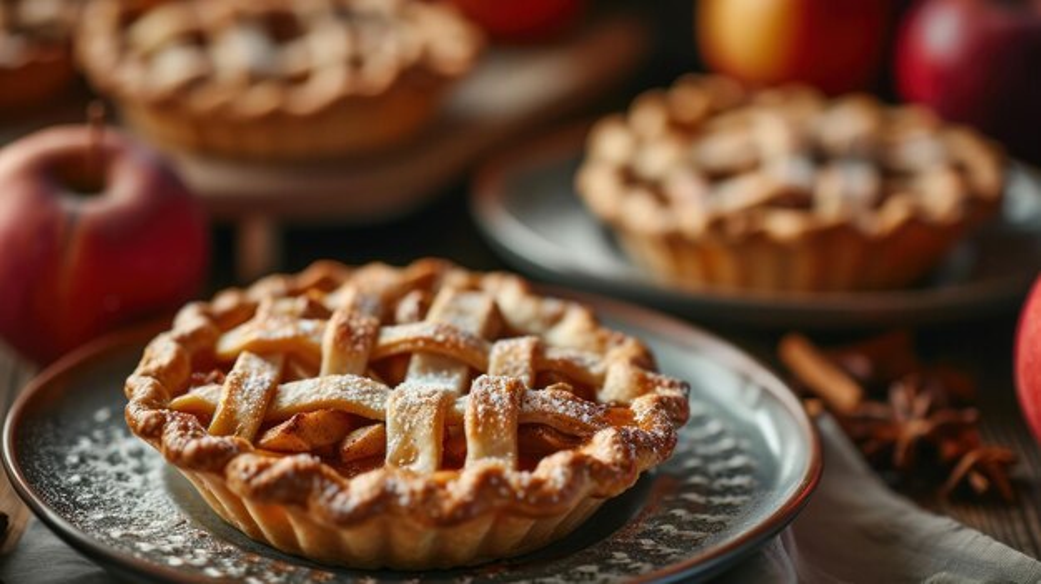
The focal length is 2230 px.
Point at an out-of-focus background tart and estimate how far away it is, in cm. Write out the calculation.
Position in the image: (787, 187)
Endpoints: (577, 177), (1000, 197)
Size in the image = sqrt((1000 - 577)^2 + (197 - 177)^2) = 423 px
Actual size: about 14.0 cm
Distance = focal length * actual size / size in the image = 2230 * 14.0 / 423 = 73.8 cm
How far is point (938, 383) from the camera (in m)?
0.676
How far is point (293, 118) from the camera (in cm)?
77.2
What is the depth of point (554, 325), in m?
0.604
